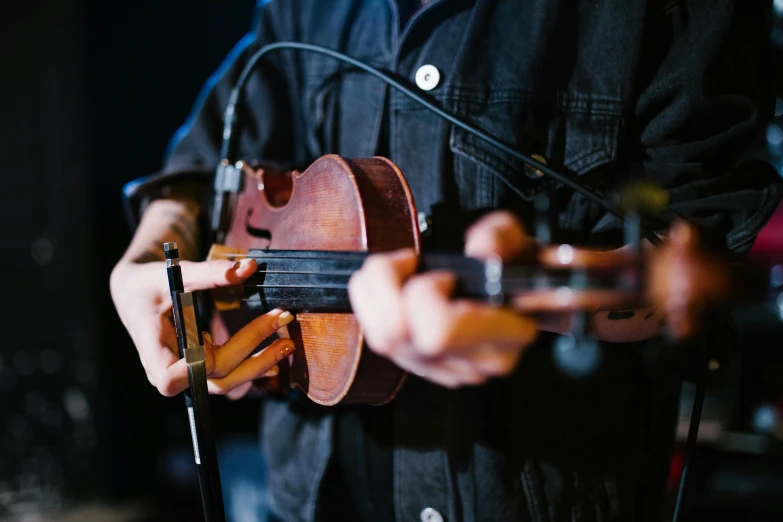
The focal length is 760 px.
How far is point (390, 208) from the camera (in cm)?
40.5
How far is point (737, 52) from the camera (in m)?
0.468
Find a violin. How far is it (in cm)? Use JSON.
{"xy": [385, 219], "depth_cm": 40.1}
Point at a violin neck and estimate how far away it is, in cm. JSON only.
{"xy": [336, 271], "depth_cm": 40.3}
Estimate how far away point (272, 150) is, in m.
0.614
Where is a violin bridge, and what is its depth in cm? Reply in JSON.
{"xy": [224, 293], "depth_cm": 51.3}
